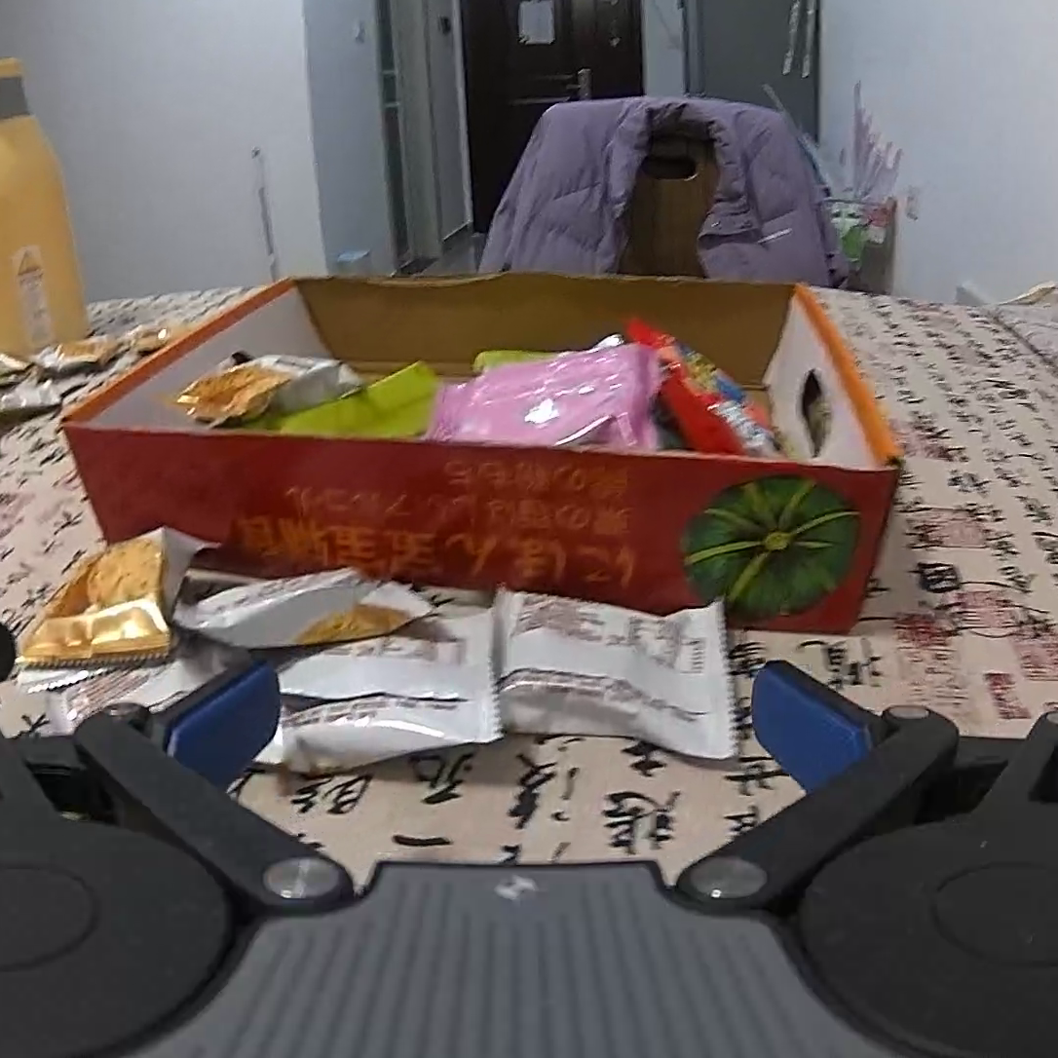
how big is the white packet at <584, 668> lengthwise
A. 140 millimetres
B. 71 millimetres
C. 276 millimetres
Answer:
B. 71 millimetres
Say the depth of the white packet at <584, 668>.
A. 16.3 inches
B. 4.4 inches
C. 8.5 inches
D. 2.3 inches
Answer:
C. 8.5 inches
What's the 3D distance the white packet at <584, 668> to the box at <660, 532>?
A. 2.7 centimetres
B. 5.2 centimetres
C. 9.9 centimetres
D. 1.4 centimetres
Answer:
B. 5.2 centimetres
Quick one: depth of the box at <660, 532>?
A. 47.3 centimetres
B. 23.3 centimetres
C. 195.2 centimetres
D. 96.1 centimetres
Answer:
B. 23.3 centimetres
